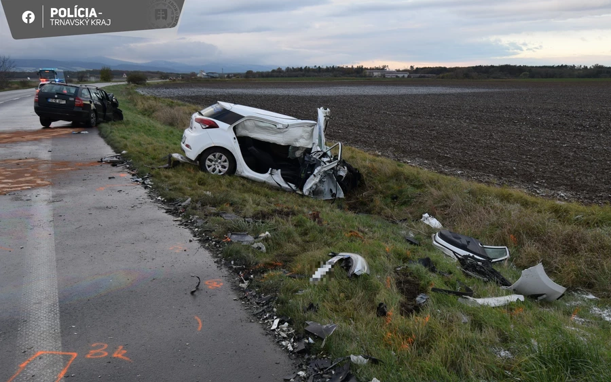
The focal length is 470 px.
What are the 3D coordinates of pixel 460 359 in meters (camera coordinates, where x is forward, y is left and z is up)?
(3.55, -1.16, -1.26)

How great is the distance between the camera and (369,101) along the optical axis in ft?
154

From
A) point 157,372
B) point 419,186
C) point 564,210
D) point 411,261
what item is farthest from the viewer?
point 419,186

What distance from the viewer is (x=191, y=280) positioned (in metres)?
5.16

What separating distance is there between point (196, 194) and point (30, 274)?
12.0 ft

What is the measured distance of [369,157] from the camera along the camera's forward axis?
542 inches

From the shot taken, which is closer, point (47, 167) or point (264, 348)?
point (264, 348)

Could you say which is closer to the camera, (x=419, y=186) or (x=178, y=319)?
(x=178, y=319)

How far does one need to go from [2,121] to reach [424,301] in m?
20.3

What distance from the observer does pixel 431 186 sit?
1089 cm

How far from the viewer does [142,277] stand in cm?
519

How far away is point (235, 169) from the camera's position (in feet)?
33.7

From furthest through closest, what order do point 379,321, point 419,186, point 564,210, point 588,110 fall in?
point 588,110, point 419,186, point 564,210, point 379,321

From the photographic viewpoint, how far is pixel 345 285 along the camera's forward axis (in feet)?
16.2

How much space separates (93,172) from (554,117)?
29.6m

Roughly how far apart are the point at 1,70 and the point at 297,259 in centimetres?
6119

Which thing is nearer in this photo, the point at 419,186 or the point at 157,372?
the point at 157,372

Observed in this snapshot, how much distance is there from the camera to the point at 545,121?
28.2 meters

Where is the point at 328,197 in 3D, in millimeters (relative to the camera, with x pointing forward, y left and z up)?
(10305, -509, -148)

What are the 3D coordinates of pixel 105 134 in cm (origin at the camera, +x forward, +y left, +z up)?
(1568, 661, 189)

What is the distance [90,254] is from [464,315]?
4.32 metres

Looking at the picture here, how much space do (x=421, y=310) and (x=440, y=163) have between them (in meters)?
11.1

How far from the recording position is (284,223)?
23.2ft
